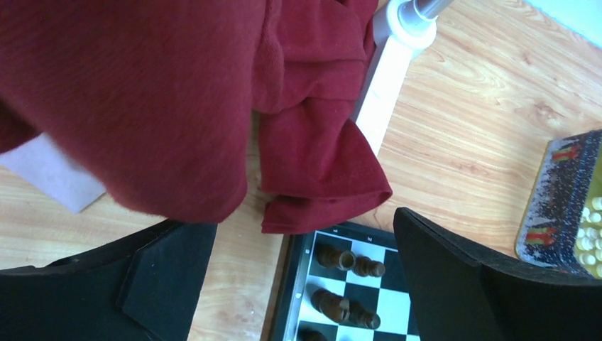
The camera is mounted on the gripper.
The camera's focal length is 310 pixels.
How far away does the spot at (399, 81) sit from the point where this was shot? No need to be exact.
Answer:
276 millimetres
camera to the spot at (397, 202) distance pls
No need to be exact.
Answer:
284 millimetres
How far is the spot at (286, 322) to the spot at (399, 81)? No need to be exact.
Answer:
221 millimetres
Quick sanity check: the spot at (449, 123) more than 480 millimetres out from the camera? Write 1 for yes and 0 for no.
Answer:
0
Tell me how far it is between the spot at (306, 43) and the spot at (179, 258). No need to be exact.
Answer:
143 millimetres
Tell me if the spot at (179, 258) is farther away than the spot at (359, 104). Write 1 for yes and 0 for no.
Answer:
0
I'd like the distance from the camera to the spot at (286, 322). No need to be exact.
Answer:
214 millimetres
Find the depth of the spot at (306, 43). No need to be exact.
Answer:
187 millimetres
